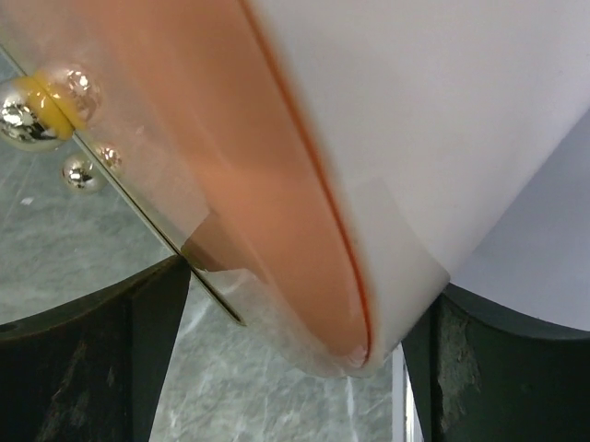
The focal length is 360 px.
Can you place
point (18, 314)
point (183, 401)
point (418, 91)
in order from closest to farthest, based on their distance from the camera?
point (418, 91) → point (18, 314) → point (183, 401)

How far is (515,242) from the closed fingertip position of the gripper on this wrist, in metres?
0.170

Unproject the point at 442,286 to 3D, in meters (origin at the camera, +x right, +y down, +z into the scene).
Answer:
(0.036, 0.017, 0.092)

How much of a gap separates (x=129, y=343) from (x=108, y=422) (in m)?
0.019

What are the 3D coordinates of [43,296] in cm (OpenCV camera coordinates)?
(-16.1, 4.8, 22.4)

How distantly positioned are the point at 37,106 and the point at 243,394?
0.734ft

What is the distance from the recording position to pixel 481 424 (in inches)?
3.04

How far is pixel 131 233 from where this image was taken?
9.59 inches

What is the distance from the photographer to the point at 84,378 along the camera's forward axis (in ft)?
0.253

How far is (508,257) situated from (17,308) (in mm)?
314

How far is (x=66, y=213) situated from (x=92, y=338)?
188 millimetres

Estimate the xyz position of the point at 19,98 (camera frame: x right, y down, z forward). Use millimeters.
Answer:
(-80, -34, 102)

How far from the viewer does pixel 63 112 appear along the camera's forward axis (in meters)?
0.104

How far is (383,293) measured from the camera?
0.076 meters

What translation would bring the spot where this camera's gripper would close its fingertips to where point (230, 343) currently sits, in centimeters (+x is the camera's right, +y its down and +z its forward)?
(-4.8, 7.2, 10.8)

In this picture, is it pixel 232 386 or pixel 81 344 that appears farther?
pixel 232 386

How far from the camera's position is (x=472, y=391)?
78mm

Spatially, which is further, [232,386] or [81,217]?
[232,386]

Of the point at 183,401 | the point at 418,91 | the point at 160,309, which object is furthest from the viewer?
the point at 183,401

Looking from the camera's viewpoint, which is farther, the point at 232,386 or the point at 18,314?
the point at 232,386

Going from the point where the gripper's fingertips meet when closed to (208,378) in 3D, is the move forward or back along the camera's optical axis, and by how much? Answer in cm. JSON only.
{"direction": "forward", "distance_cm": 10.1}

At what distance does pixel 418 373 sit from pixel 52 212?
235 mm

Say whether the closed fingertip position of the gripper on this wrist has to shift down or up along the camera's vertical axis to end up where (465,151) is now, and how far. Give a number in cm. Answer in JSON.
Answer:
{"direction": "up", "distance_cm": 3.1}

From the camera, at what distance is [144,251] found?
0.804 feet

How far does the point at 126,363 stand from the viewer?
9.5 cm

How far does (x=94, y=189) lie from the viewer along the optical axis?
7.27 inches
